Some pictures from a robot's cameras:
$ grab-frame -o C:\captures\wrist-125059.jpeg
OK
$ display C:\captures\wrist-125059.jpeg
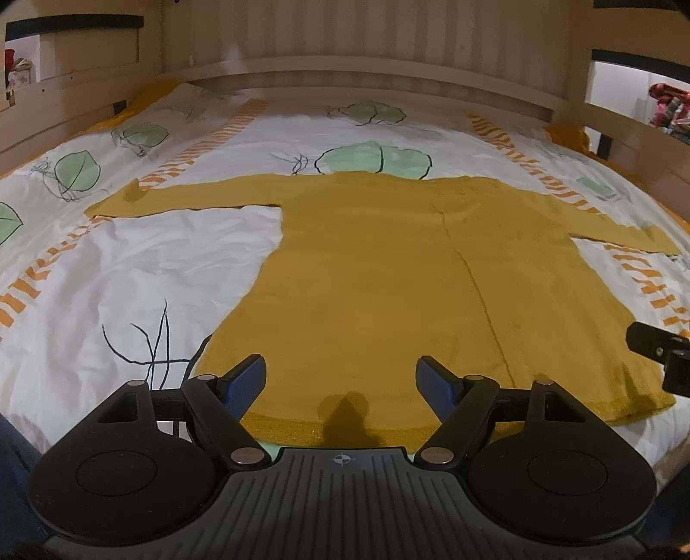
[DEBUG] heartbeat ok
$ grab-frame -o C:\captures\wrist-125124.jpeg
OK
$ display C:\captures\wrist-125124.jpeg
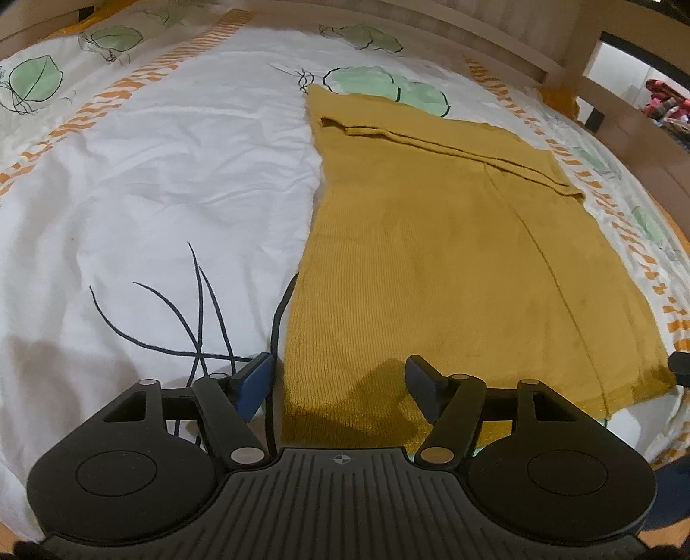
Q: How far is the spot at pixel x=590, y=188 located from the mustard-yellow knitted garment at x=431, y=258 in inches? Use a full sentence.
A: As the crow flies, the spot at pixel x=590, y=188 to the mustard-yellow knitted garment at x=431, y=258 is 20.4 inches.
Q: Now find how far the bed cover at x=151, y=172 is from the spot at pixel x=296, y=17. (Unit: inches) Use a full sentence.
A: Between the spot at pixel x=296, y=17 and the bed cover at x=151, y=172, the distance is 41.1 inches.
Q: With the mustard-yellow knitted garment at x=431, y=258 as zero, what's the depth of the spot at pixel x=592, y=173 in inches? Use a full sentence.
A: The front-to-back separation from the mustard-yellow knitted garment at x=431, y=258 back to the spot at pixel x=592, y=173 is 13.5 inches.
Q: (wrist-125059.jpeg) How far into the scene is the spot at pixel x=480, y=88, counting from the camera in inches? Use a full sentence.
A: Measured from the camera, the spot at pixel x=480, y=88 is 42.9 inches away.
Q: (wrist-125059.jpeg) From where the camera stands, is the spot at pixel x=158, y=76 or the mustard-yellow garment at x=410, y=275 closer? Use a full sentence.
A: Out of the spot at pixel x=158, y=76 and the mustard-yellow garment at x=410, y=275, closest to the camera is the mustard-yellow garment at x=410, y=275.
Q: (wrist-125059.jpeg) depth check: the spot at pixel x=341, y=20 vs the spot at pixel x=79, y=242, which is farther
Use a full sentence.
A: Of the spot at pixel x=341, y=20 and the spot at pixel x=79, y=242, the one sitting further away is the spot at pixel x=341, y=20.
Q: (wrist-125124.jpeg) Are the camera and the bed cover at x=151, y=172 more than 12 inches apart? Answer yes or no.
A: no
